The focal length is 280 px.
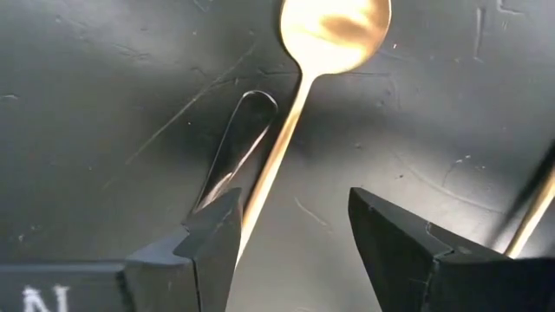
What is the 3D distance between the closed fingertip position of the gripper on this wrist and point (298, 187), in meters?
0.026

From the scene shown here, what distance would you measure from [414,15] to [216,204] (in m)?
0.109

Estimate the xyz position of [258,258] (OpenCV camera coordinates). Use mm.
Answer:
(-9, 55, 146)

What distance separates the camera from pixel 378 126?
0.129 m

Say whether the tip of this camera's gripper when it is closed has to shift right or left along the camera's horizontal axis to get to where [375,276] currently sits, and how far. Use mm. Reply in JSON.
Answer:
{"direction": "right", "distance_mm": 20}

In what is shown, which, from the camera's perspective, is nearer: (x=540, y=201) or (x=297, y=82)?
(x=297, y=82)

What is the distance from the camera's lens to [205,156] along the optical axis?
0.416 feet

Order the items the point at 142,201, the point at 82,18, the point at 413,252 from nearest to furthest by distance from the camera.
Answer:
the point at 413,252
the point at 82,18
the point at 142,201

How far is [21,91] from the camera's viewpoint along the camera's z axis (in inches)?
4.43

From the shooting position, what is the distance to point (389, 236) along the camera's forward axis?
7.6 cm

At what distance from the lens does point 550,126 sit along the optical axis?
135mm

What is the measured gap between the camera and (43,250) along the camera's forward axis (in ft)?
0.444

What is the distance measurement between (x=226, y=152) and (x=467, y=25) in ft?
0.383

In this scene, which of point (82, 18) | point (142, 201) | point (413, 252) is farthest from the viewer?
point (142, 201)

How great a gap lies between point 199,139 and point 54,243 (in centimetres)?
8.9

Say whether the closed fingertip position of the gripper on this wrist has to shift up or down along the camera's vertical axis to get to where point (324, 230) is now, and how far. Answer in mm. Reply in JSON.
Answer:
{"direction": "down", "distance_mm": 21}

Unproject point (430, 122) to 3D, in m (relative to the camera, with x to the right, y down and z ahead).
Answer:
(0.072, -0.014, 0.130)

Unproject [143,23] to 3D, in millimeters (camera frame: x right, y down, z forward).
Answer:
(-51, -50, 109)

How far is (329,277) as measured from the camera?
153 mm

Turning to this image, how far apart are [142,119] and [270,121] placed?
0.055 m

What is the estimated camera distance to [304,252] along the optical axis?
0.147 meters

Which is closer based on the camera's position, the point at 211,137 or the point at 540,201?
the point at 211,137

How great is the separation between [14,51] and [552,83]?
0.230m

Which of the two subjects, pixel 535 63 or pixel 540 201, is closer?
pixel 535 63

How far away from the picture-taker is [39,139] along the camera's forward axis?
0.390ft

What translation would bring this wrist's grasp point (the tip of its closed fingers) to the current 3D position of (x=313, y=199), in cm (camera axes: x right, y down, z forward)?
(0.8, 0.4, 2.9)

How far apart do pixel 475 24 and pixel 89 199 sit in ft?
0.614
